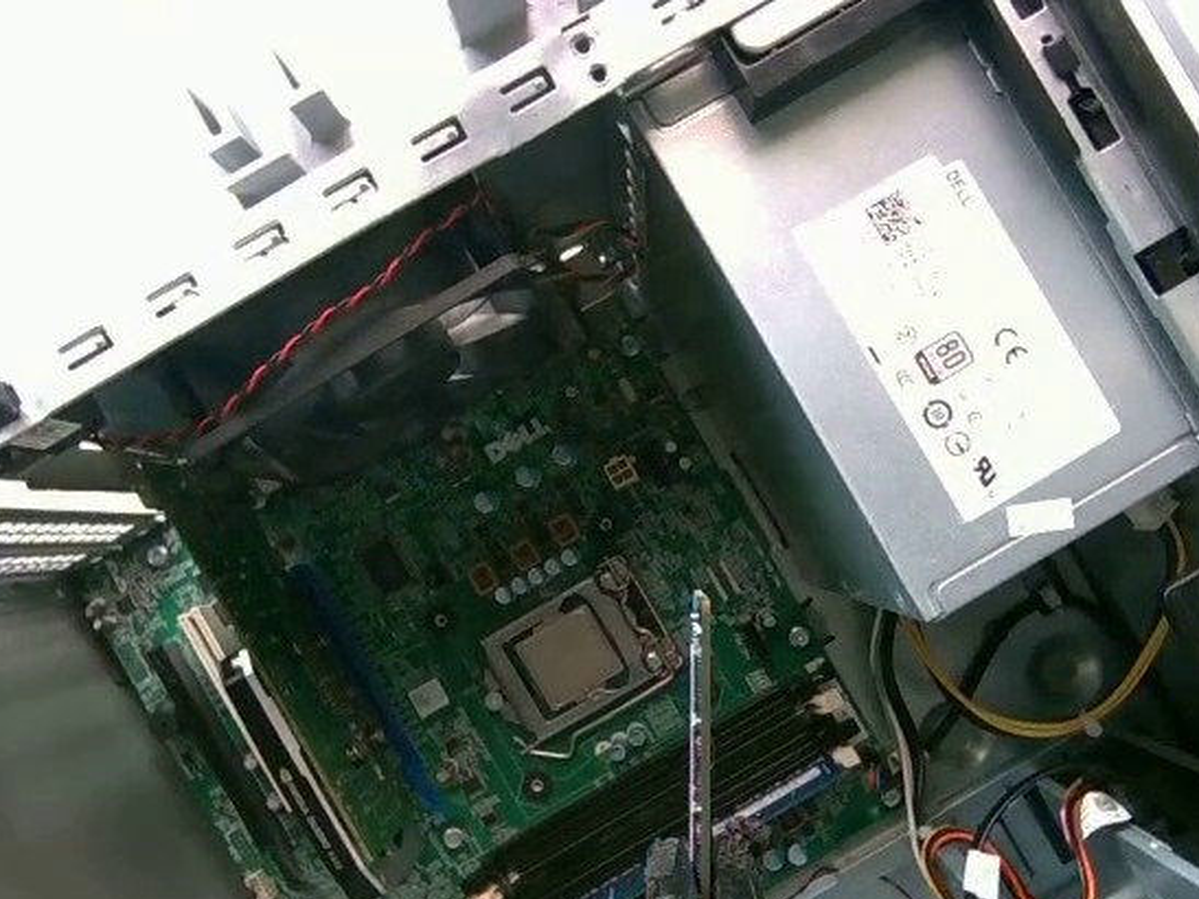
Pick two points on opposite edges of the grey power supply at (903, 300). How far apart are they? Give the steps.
Physical size ~ 11.9 cm
Opposite edges: (795, 101), (1042, 556)
Apparent size = sqrt((1042 - 795)**2 + (556 - 101)**2) = 518 px
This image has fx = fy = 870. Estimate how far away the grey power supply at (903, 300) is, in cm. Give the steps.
Distance from the camera = focal length * physical size / apparent size = 870 * 11.9 / 518 = 20.0 cm
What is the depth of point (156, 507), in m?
0.27
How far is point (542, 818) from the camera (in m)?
0.34
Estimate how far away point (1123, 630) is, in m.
0.35
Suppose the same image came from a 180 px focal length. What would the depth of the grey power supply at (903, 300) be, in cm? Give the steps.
Distance from the camera = focal length * physical size / apparent size = 180 * 11.9 / 518 = 4.1 cm
